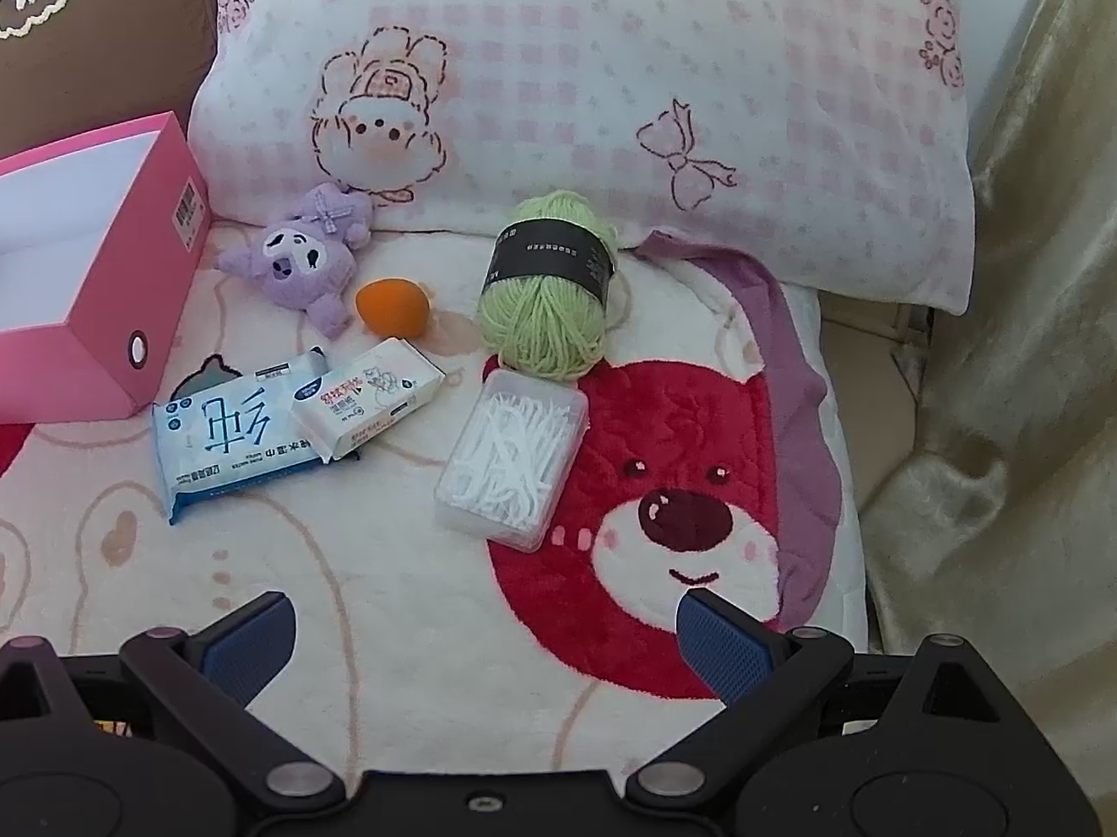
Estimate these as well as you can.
For the log: distance between the blue wipes pack near (234, 446) and the purple plush near (306, 256) in centimeters? Roughly is fine. Just the number.
13
How long is the small white packet from one end to the other in centimeters? Roughly is fine. Just the number.
8
check: width of the orange sponge < 6 cm? (Y/N)
Y
From this vantage point, how far off is the small white packet in centimeters? Roughly is fine. Just the number.
33
How far apart are the small white packet near (365, 400) and the green yarn ball near (550, 294) in real space, point to point in centimeters? Roughly is fine. Just the number.
11
I want the one farther from the camera, the beige drape or the orange sponge.
beige drape
